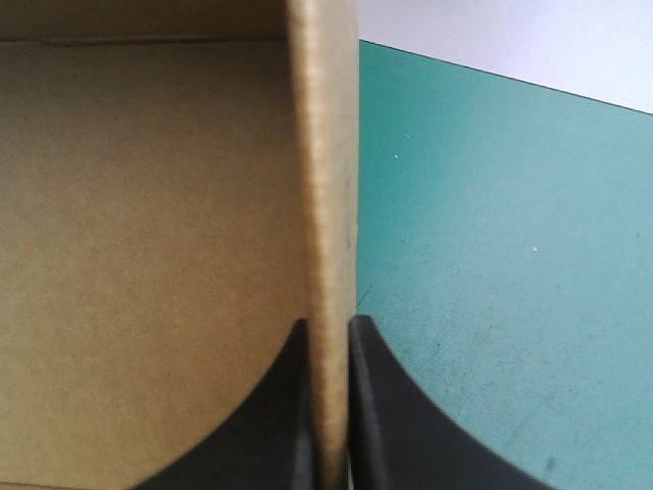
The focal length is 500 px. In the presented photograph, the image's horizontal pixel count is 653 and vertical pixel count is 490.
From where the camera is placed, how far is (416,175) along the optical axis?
1.730 ft

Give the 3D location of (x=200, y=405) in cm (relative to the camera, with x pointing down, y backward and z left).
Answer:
(6.8, -18.8, 4.6)

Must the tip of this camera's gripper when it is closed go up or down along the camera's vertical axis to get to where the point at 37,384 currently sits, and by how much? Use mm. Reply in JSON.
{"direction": "down", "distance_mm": 31}

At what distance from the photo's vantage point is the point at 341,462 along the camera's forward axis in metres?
0.09

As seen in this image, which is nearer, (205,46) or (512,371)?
(205,46)

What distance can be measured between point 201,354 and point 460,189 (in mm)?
383

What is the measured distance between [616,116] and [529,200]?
0.448 feet

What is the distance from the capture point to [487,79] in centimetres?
57.3

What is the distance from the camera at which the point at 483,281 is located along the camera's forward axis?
1.519 feet

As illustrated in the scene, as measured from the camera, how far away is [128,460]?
0.648 ft

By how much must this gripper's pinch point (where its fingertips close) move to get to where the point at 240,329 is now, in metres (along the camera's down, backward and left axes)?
(0.006, -0.058, 0.032)

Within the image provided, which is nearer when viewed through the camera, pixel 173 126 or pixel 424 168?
pixel 173 126

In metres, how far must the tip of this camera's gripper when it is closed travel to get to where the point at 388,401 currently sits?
0.04

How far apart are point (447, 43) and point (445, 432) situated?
596 mm

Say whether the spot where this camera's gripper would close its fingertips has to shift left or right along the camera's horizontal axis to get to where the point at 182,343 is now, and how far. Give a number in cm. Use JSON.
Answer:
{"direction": "left", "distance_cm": 5.4}

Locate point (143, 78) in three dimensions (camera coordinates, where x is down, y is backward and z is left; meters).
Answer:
(-0.049, -0.173, 0.062)

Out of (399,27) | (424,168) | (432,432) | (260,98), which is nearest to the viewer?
(432,432)

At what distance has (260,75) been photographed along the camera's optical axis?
0.550 ft

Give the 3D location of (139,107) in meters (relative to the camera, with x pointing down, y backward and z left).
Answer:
(-0.039, -0.175, 0.064)

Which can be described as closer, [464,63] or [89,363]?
[89,363]

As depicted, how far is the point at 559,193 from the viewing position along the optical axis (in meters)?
0.49

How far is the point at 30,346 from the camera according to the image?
196 millimetres

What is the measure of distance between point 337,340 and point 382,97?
0.53 m

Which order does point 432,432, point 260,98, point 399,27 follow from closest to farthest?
point 432,432 < point 260,98 < point 399,27

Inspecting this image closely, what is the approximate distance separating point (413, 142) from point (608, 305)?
0.796 ft

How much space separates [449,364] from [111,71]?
360 millimetres

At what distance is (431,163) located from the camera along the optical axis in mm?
531
